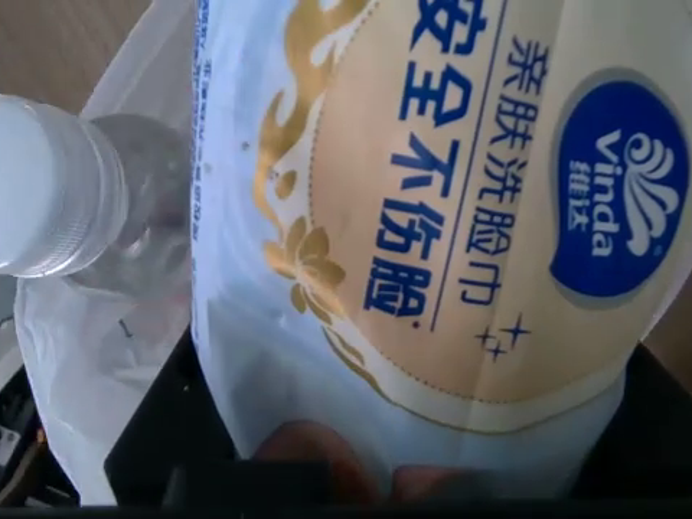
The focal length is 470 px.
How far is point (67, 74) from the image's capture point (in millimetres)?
282

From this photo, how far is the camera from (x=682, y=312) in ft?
0.933

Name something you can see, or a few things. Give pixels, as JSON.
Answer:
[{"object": "bottle cap", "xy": [16, 179]}, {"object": "bag", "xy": [103, 346]}, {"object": "pack", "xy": [463, 216]}]

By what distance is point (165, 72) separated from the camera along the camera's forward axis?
18.4cm

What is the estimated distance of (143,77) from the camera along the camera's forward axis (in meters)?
0.181

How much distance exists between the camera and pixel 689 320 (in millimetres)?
284
